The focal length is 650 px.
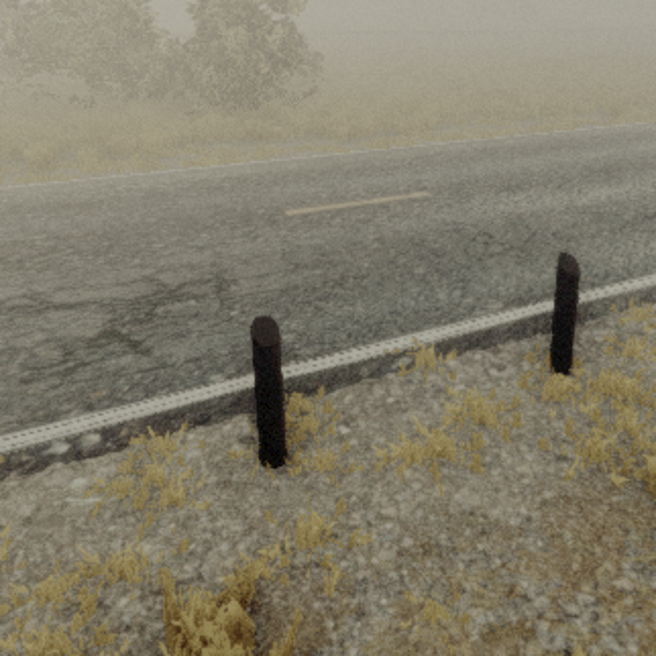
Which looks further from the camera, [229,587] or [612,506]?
[612,506]

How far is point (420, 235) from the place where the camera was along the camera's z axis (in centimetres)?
804

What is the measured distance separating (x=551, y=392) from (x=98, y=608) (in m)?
3.39

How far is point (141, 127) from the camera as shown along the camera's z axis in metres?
14.6

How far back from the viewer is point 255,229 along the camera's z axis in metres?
8.39

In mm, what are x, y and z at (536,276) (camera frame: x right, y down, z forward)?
(2316, -588, 6982)

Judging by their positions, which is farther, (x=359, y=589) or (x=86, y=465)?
(x=86, y=465)

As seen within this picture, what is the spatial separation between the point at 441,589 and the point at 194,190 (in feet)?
25.3

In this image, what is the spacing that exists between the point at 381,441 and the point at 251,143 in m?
10.8

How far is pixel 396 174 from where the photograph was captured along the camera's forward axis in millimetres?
10672

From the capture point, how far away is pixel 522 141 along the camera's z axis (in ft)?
42.9

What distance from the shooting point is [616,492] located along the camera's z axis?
4.40m

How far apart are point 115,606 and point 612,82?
2294cm

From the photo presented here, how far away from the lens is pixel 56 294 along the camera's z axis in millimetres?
6918

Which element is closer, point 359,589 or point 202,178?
point 359,589

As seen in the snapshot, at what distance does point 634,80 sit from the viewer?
22130mm

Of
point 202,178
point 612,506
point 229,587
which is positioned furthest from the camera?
point 202,178

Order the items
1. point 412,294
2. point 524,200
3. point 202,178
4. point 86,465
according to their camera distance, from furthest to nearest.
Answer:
point 202,178 > point 524,200 > point 412,294 > point 86,465

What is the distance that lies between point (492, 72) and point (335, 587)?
82.6 ft

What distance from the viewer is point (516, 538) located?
414cm

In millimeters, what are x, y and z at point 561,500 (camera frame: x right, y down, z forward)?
(1540, 1084, 4377)

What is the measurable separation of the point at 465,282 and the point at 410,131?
880 cm

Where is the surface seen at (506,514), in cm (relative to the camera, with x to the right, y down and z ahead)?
(115, 114, 432)
